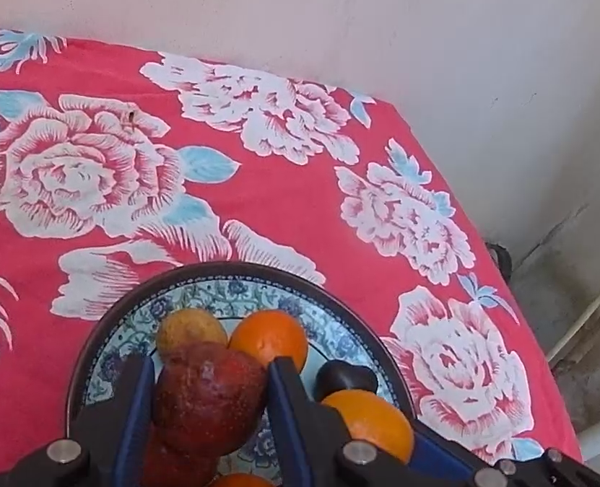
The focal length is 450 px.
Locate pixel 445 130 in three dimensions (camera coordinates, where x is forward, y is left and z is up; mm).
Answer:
(517, -184, 137)

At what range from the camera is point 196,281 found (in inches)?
7.19

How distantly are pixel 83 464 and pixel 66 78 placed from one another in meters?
0.249

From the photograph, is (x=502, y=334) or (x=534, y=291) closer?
(x=502, y=334)

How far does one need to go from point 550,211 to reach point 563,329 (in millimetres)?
254

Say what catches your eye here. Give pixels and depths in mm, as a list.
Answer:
- blue-patterned plate (97, 339): 141 mm
- dark red fruit (211, 400): 106 mm
- dark plum (344, 379): 174 mm
- yellow-brown fruit (189, 328): 151 mm

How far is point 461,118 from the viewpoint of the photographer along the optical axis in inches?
19.97

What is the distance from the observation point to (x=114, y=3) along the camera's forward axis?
10.06 inches

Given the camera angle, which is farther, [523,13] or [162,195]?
[523,13]

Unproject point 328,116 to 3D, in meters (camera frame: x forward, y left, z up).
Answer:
(0.366, -0.027, 0.107)

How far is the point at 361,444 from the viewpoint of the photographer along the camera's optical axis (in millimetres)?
82

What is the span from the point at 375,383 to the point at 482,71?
41.2 centimetres

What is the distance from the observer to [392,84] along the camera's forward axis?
0.424 m

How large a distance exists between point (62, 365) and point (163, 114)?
0.574ft

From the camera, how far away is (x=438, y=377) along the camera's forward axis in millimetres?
232

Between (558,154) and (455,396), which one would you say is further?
(558,154)

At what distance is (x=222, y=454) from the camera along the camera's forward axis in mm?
110

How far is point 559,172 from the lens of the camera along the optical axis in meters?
0.741
